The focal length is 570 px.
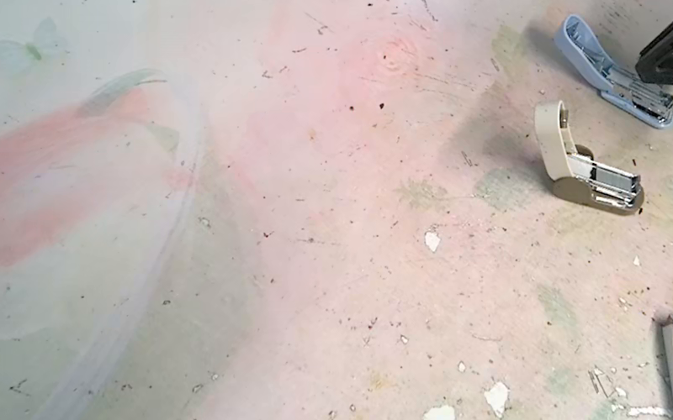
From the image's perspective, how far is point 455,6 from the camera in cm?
43.7

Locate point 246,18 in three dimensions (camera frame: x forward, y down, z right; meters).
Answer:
(0.430, -0.132, -0.062)

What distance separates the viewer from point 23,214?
1.211ft

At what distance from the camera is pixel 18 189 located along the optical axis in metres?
0.375

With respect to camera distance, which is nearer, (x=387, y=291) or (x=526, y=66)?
(x=387, y=291)

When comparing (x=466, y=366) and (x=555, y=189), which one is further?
(x=555, y=189)

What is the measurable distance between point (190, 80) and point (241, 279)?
13.9cm

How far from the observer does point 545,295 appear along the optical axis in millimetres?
339

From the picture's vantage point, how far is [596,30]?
0.428m

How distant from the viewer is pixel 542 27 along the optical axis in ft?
1.406

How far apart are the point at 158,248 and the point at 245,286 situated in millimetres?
54

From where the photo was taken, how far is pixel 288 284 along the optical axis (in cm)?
34.7

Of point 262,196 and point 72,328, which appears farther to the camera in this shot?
point 262,196

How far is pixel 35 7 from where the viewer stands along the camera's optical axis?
43.3 cm

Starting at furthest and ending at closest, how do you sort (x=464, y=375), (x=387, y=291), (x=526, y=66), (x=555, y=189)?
(x=526, y=66) → (x=555, y=189) → (x=387, y=291) → (x=464, y=375)

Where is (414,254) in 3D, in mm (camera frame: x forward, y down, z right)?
(351, 26, 51)

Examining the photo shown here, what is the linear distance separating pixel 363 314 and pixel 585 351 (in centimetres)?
13.4

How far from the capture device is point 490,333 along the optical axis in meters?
0.331

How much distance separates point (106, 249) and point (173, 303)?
1.97 inches

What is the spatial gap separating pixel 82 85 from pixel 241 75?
0.096m

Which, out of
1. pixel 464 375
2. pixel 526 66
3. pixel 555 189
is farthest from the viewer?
pixel 526 66

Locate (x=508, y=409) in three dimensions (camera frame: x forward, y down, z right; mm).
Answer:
(314, 104, 98)

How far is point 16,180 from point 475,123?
28.1 centimetres
